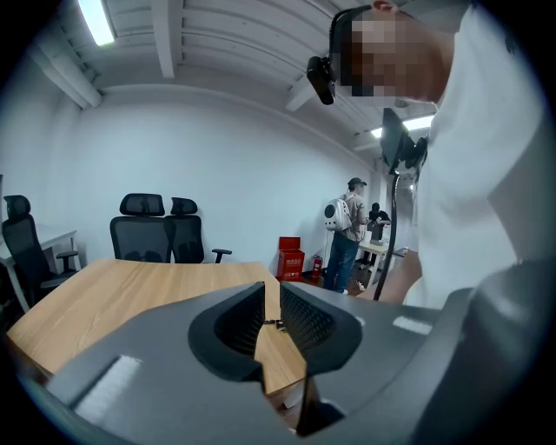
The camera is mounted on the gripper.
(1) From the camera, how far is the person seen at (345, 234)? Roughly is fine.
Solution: About 1.4 metres.
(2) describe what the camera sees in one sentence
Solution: A fisheye view past dark gripper jaws of a white-walled office with a wooden table, black office chairs, someone in a white top close by on the right, and another person with a backpack further back.
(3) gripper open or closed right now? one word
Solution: Open
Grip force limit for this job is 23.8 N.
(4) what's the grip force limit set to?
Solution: 23.8 N
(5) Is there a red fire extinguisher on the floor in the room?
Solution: Yes, there's one near the back wall.
